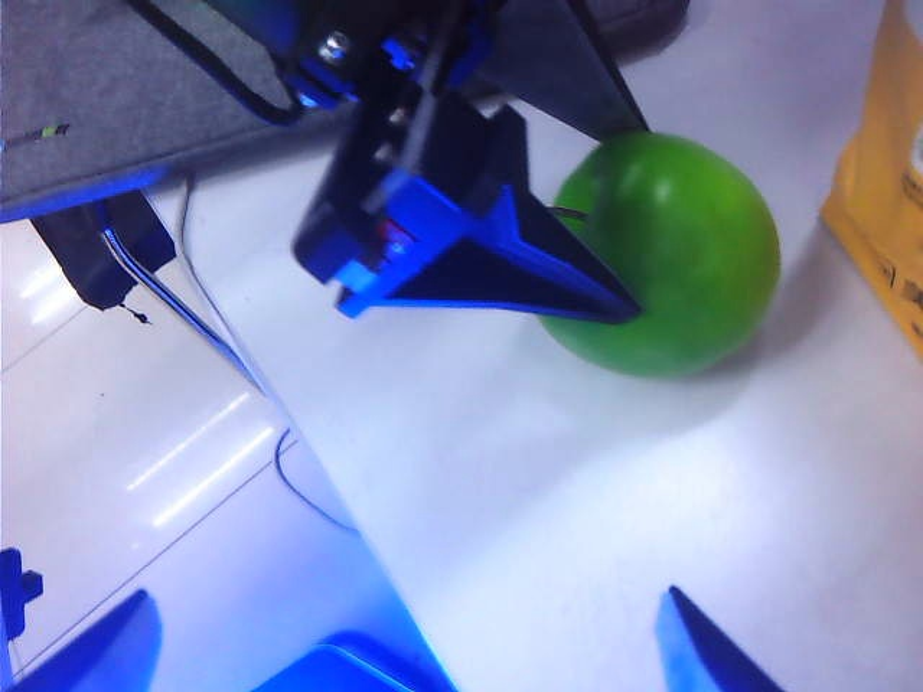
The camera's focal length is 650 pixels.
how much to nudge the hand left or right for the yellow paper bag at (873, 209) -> Best guess: 5.3 inches to the right.
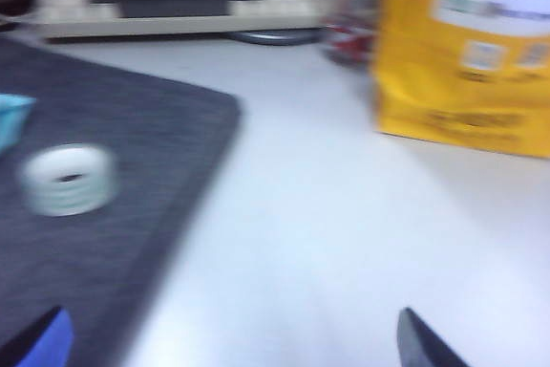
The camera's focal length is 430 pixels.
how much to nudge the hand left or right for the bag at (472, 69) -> Best guess: 5.9 inches to the right.
